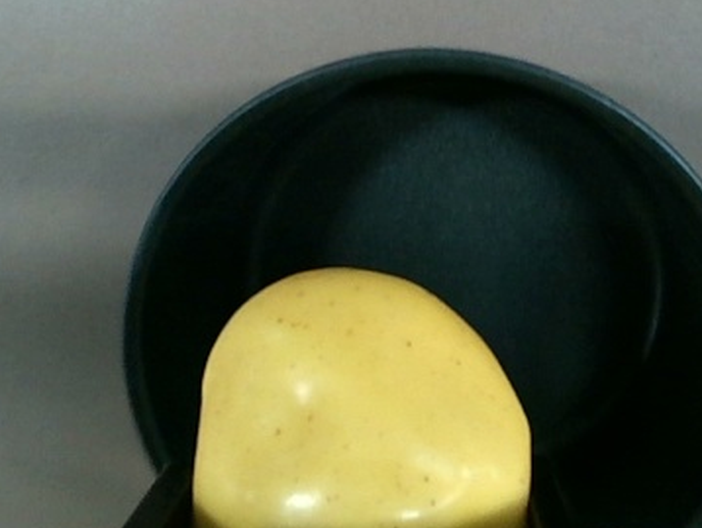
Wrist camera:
### Need to know if the yellow potato seen at 361,464 is further from the camera than the point at 167,450. Answer yes or no.
no

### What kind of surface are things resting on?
A plain grey surface.

### Compared to the point at 418,503, how much farther from the lens is the point at 146,334 (metres)? Round it.
Around 0.08 m, I think.

### How far would I have to move to get from the point at 261,265 to the yellow potato seen at 361,464 in a straight line (metres)? Round it.
About 0.16 m.

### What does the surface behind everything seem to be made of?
It seems to be made of brushed metal, though it could be another smooth grey material.

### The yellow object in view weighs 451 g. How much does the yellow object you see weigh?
The yellow object weighs 451 g.

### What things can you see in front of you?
A speckled yellow potato-like object and a dark round pot or bowl.

### Could you work out the distance between the point at 601,220 and the point at 146,334 (metres)? Round it.
Estimated: 0.16 m.

